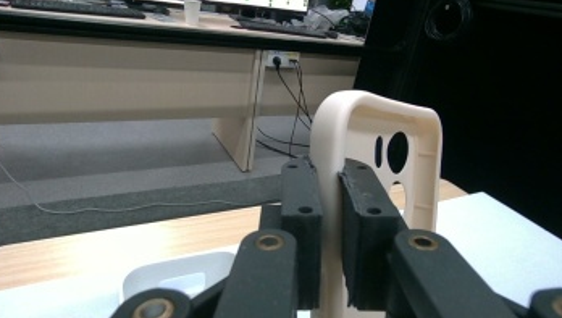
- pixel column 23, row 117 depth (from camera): 1.36 m
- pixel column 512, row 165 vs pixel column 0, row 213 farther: pixel column 0, row 213
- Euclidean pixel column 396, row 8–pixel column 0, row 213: 1.71 m
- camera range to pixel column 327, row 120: 0.11 m
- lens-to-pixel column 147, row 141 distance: 2.07 m
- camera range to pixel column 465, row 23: 1.19 m
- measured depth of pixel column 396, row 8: 1.32 m
